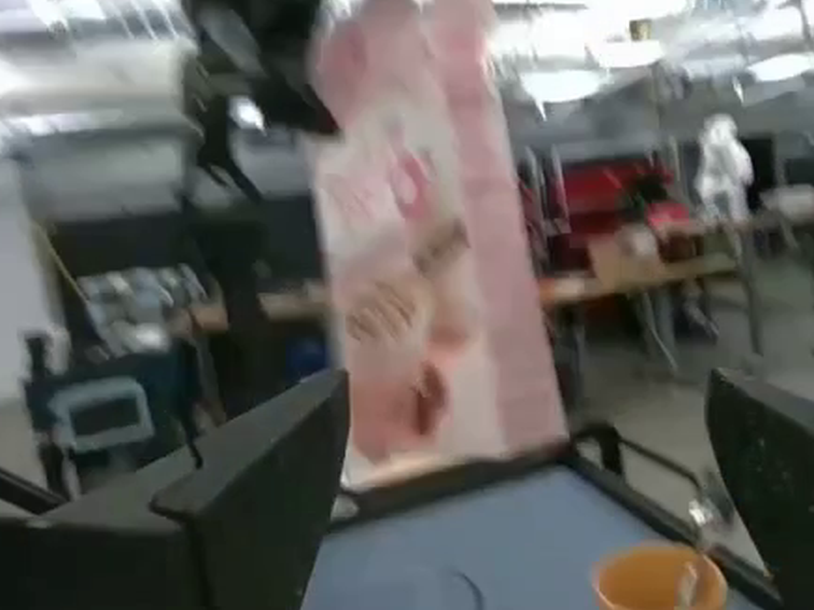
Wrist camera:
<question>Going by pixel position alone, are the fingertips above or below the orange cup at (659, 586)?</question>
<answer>above</answer>
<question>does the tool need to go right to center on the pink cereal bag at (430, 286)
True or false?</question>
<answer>false</answer>
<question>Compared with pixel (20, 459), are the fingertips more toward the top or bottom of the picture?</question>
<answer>top</answer>
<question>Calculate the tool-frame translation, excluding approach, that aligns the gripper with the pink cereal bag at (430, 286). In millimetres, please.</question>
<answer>left: 35 millimetres, down: 72 millimetres</answer>
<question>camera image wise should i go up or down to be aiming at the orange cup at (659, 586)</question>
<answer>down</answer>
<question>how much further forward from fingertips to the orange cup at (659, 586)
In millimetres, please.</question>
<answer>202 millimetres</answer>
